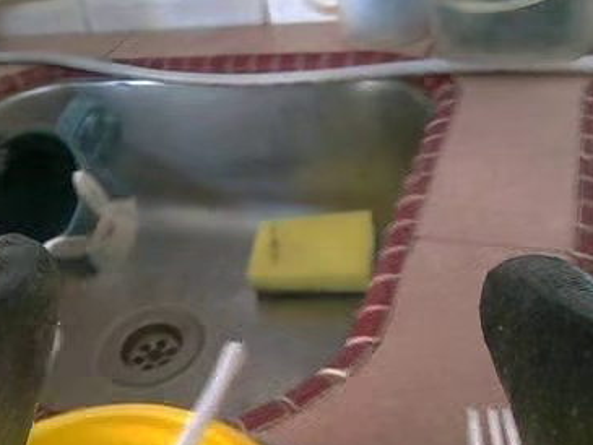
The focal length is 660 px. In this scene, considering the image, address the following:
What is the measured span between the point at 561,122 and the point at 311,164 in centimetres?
20.6

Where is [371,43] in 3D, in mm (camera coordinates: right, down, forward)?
(51, -127, 477)

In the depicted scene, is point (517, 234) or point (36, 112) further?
point (36, 112)

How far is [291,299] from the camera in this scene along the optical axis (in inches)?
20.33

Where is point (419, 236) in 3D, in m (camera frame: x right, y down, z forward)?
(0.054, 0.006, 0.304)

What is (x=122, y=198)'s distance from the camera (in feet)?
1.19

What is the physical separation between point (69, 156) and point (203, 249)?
0.24 m

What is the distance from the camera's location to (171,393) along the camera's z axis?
461 millimetres

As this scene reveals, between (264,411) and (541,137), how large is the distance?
214 mm

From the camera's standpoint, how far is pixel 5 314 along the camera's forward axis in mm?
74

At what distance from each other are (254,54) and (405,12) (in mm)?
119

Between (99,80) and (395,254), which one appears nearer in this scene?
(395,254)

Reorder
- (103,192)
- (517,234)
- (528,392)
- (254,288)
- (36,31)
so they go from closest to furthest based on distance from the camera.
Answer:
(528,392)
(517,234)
(103,192)
(254,288)
(36,31)

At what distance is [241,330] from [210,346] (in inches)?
1.06

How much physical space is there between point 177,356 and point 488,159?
270 mm

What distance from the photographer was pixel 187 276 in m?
0.56

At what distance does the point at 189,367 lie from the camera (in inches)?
18.83

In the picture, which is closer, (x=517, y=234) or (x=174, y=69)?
(x=517, y=234)

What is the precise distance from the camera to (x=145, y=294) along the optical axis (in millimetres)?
546

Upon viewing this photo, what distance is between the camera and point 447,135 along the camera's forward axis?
37.0 centimetres

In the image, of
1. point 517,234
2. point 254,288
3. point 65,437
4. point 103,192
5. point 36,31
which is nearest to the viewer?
point 65,437

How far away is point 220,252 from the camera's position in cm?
56.8

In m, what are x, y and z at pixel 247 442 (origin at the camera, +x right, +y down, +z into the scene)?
(-0.012, 0.053, 0.155)
